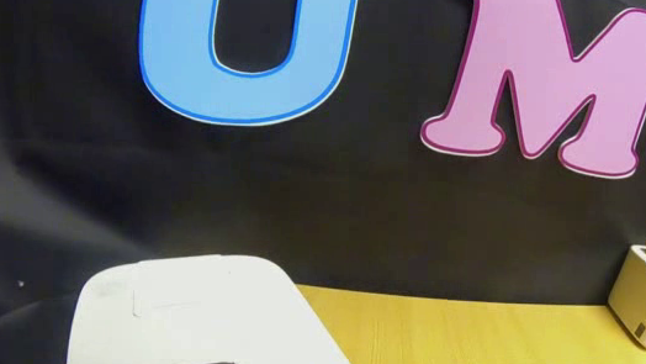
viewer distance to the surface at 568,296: 0.653 m
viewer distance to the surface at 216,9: 0.450 m
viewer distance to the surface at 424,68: 0.465 m
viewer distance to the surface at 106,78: 0.506 m
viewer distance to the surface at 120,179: 0.599 m
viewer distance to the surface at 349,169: 0.553 m
